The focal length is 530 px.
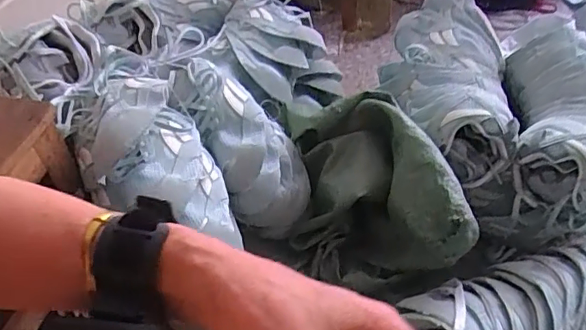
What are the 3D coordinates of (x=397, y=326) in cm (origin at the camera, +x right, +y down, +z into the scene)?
(5.1, 7.9, 26.3)

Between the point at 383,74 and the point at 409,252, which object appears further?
the point at 383,74

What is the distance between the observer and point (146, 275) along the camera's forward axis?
0.875ft

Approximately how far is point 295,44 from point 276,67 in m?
0.086

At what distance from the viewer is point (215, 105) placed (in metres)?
0.765

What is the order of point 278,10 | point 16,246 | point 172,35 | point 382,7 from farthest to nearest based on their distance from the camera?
point 382,7, point 278,10, point 172,35, point 16,246

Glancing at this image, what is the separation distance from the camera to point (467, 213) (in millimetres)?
684

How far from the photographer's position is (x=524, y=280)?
29.47 inches

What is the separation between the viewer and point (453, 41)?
3.018 feet

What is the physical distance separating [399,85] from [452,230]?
36.8cm

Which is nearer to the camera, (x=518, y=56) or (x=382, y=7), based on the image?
(x=518, y=56)

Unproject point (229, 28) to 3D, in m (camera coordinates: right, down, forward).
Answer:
(-0.124, -0.267, 1.041)

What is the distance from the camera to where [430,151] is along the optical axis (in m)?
0.738

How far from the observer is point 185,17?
47.35 inches

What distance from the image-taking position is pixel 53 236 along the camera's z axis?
278 millimetres

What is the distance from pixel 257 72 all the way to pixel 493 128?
42.2 cm

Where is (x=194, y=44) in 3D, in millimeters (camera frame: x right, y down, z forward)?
(-161, -197, 873)

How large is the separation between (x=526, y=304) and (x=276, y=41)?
63.0 centimetres

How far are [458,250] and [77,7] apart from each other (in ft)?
2.458

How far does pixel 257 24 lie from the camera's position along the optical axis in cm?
105.3

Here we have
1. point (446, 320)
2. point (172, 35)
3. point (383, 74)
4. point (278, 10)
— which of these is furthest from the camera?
point (278, 10)

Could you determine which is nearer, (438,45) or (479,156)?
(479,156)

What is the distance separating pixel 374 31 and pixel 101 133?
1075 mm
